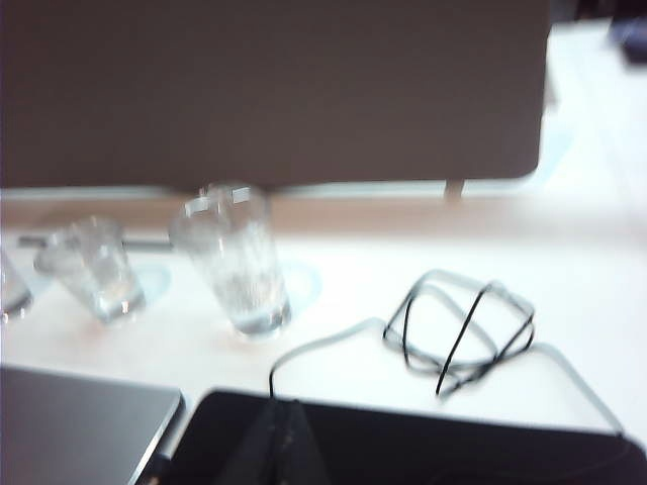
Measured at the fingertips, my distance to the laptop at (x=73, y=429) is 0.415 m.
